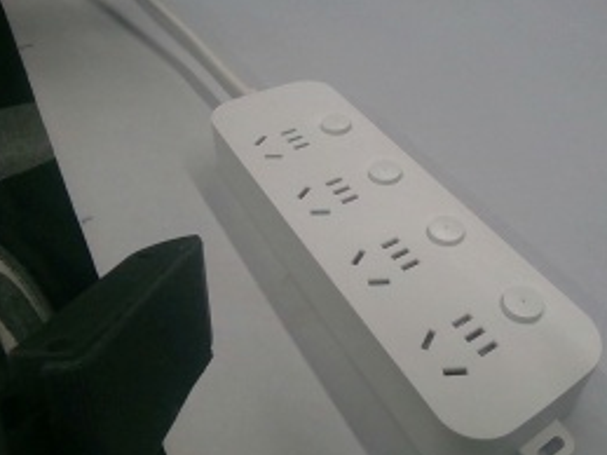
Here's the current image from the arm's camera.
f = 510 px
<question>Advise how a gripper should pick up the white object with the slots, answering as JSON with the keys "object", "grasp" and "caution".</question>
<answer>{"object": "white power strip", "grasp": "close the jaws across the narrow width of the body, near the middle of its long sides", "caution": "avoid pressing the round buttons, keep the fingers out of the socket slots, and do not pull on the attached cord"}</answer>
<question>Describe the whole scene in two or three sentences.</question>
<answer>A white power strip with four groups of sockets, each with a round button beside it, lies diagonally on a pale, plain surface. Its white cord runs off toward the top of the picture. Dark parts, probably belonging to the gripper, show at the left edge.</answer>
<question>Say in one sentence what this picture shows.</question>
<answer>The picture shows a white power strip with round buttons and a white cord on a pale surface, with a dark gripper-like part at the left.</answer>
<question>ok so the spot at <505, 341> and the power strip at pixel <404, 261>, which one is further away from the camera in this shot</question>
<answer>The power strip at pixel <404, 261>, by depth.</answer>
